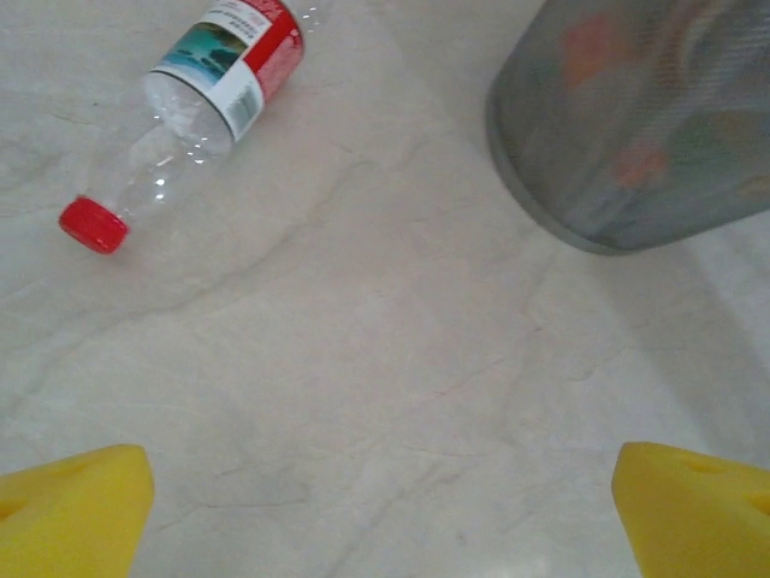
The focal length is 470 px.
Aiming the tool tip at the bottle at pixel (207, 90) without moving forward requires 9.9 cm to the left and 5.7 cm up.
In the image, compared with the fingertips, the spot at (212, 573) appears lower.
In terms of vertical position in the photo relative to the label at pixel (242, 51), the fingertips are further down.
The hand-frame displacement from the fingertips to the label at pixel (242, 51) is 8.3 cm to the left, 7.8 cm up and 25.3 cm forward.
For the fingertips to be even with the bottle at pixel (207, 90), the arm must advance 22.7 cm.
